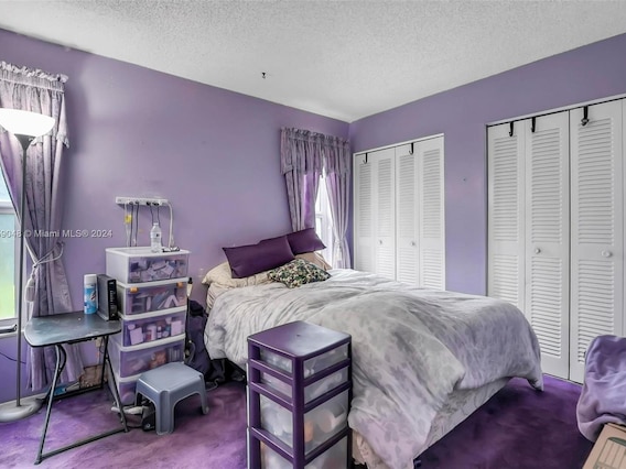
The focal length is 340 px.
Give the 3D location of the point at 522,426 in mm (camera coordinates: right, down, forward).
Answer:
(1250, 1144, 1960)

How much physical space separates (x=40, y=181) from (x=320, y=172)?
2.55 m

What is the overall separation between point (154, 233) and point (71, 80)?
125 centimetres

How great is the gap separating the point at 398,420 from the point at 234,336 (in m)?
1.33

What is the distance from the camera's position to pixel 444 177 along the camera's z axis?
3340 mm

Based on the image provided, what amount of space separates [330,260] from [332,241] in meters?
0.23

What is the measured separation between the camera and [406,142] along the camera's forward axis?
144 inches

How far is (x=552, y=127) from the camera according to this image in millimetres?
2651

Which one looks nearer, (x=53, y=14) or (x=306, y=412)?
(x=306, y=412)

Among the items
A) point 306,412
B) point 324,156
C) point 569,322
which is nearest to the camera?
point 306,412

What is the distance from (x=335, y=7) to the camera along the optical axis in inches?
80.3

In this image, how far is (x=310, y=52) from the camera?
101 inches

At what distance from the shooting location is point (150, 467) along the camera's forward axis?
1713 millimetres

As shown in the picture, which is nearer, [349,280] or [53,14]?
[53,14]

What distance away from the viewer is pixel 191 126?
10.1 ft

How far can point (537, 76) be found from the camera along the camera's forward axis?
8.91 feet

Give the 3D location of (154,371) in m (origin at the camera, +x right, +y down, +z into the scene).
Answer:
(-1.01, 0.88, 2.19)

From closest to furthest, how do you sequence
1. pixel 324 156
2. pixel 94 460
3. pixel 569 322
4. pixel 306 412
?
pixel 306 412 < pixel 94 460 < pixel 569 322 < pixel 324 156

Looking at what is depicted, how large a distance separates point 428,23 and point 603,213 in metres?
1.86

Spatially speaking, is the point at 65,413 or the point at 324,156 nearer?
the point at 65,413

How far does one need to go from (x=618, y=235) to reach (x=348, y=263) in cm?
258

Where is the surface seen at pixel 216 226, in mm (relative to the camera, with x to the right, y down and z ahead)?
(-911, -78, 3232)

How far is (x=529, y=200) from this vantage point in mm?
2787
